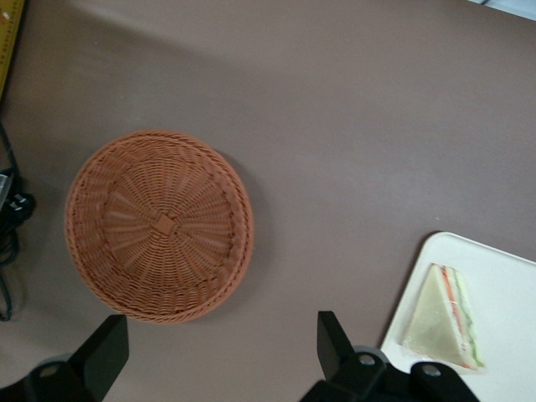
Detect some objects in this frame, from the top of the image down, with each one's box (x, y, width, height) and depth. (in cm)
- brown wicker basket: [65, 131, 189, 192]; 52.8 cm
- white tray: [381, 232, 155, 170]; 51.2 cm
- sandwich: [403, 264, 81, 106]; 52.0 cm

